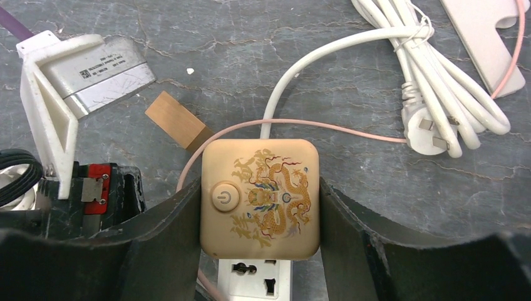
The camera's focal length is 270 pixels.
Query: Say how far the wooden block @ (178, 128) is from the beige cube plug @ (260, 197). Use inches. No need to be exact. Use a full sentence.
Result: Between the wooden block @ (178, 128) and the beige cube plug @ (260, 197), the distance is 5 inches.
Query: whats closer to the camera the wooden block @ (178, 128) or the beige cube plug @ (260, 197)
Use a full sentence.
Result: Of the beige cube plug @ (260, 197) and the wooden block @ (178, 128), the one nearer the lens is the beige cube plug.
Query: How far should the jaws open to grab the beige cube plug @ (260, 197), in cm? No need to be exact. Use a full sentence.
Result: The physical width of the beige cube plug @ (260, 197) comes out to 5 centimeters.
